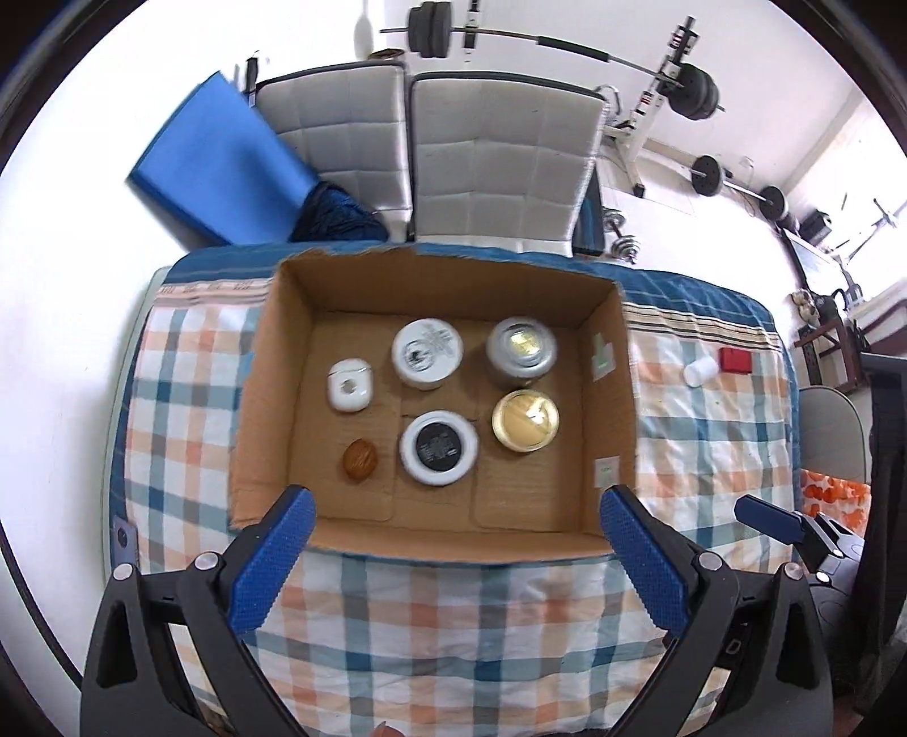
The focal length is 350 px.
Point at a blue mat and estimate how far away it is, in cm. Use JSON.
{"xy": [221, 170], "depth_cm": 47.1}
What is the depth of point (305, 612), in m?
0.298
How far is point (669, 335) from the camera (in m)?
0.407
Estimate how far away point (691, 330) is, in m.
0.404
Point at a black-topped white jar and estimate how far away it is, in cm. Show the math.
Pixel: (438, 448)
Opposite edges: (411, 475), (466, 420)
Size in pixels = sqrt((466 - 411)**2 + (475 - 420)**2) = 78 px
Actual size ~ 7.6 cm
Depth = focal length * actual size / size in pixels = 350 * 7.6 / 78 = 34.1 cm
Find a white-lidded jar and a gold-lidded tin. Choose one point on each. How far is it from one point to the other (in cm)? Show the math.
White-lidded jar: at (427, 353), depth ~ 34.5 cm
Gold-lidded tin: at (526, 420), depth ~ 34.0 cm
Offset across the image ~ 11.9 cm
Depth offset = 34.5 - 34.0 = 0.5 cm
Distance = sqrt(offset across the image**2 + depth offset**2) = sqrt(11.9**2 + 0.5**2) = 11.9 cm
